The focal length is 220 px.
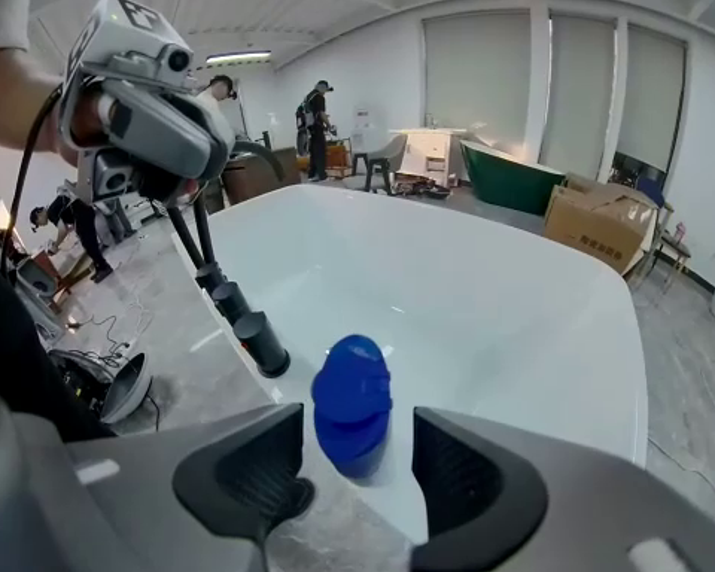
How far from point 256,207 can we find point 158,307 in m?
1.25

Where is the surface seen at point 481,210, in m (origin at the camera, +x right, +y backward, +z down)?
(1.461, -2.381, -0.897)

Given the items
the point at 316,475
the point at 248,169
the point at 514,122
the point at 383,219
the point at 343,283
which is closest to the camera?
the point at 316,475

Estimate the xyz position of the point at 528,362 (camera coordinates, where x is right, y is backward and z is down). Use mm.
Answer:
(495, -534, 219)

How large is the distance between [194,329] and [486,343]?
61.97 inches

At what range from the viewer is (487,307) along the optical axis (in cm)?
67.4

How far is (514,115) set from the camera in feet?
7.58

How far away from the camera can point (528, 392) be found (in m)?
0.47

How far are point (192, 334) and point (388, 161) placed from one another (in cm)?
177.5

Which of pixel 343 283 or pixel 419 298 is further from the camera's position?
pixel 343 283

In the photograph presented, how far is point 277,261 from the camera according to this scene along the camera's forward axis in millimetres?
1120

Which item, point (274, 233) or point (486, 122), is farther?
point (486, 122)

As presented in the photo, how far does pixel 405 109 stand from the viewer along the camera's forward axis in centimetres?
325.7

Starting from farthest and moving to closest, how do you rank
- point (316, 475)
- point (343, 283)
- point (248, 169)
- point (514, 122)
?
point (514, 122), point (248, 169), point (343, 283), point (316, 475)

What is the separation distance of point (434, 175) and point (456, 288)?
9.971 feet

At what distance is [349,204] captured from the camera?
39.41 inches

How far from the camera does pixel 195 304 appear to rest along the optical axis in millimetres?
1423

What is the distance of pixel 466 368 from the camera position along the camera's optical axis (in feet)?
2.35

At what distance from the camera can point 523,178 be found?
2097 millimetres

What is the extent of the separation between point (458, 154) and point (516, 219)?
59.72 inches

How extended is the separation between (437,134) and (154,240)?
4520mm

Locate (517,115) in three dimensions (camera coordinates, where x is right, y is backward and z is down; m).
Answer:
(2.207, -2.281, -2.398)

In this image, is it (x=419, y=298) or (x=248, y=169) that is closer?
(x=419, y=298)
